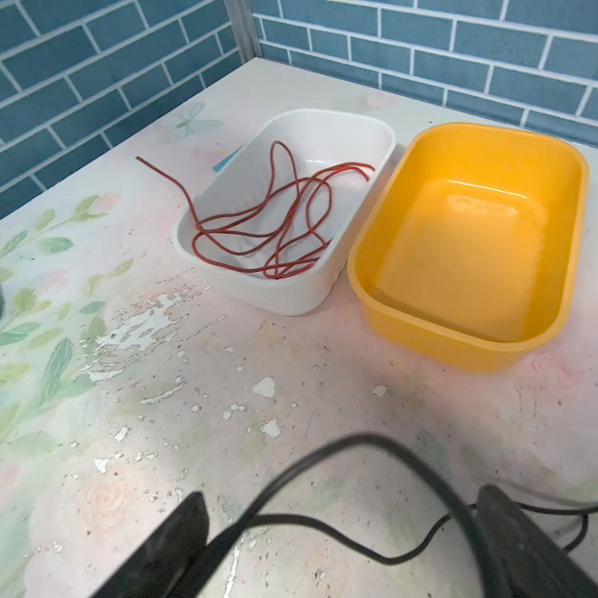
Prompt: Sideways move to line up with the white tub seen at x=292, y=289, please. (Unit: millimeters)
Response: My estimate is 35 mm to the left.

Prompt: how far is the yellow tub seen at x=467, y=232 off the gripper centerline, left or right? (Unit: millimeters)
Response: About 143 mm to the right.

Prompt: Forward distance along the tool axis, fingertips to the white tub seen at x=292, y=289? (Unit: millimeters)
Response: 199 mm from the fingertips.

Prompt: what's the forward distance to the yellow tub seen at x=467, y=232 from the fingertips along the approach axis
(Unit: millimeters)
Response: That'd be 297 mm.

